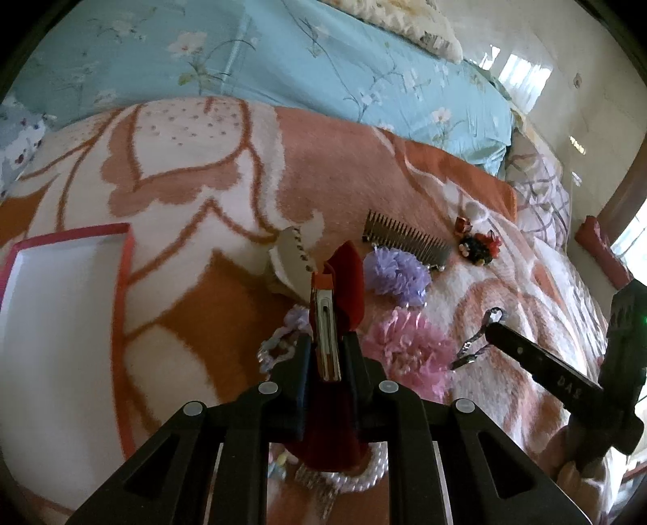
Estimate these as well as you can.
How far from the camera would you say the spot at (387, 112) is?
Roughly 46.2 centimetres
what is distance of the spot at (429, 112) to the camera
Roughly 48.6 centimetres
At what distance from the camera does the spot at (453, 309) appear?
Roughly 26.1 centimetres
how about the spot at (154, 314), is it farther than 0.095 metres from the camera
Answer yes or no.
Yes
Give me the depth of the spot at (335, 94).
Roughly 40.8 centimetres
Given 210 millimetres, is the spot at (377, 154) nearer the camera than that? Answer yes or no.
No
